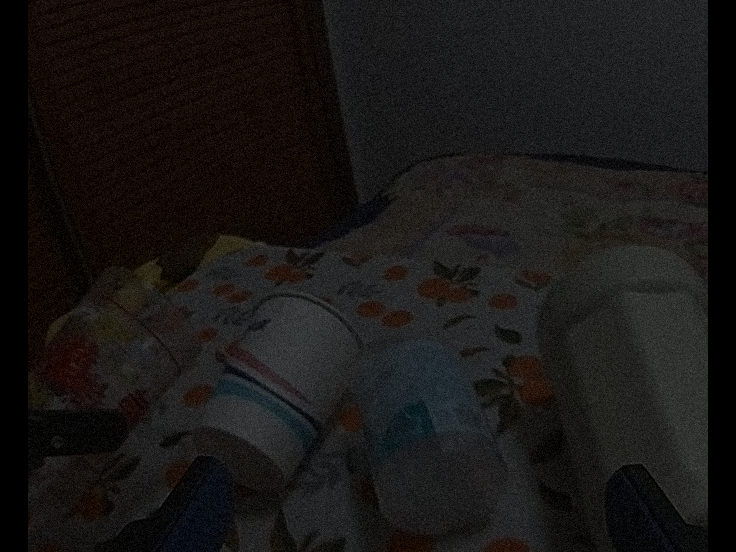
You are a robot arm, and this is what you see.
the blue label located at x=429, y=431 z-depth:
0.205 m
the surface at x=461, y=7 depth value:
1.953 m
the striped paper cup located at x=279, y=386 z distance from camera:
0.251 m
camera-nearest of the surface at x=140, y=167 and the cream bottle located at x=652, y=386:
the cream bottle located at x=652, y=386
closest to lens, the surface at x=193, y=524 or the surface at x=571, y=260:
the surface at x=193, y=524
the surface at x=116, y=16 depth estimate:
0.773 m
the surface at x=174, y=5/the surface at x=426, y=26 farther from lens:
the surface at x=426, y=26
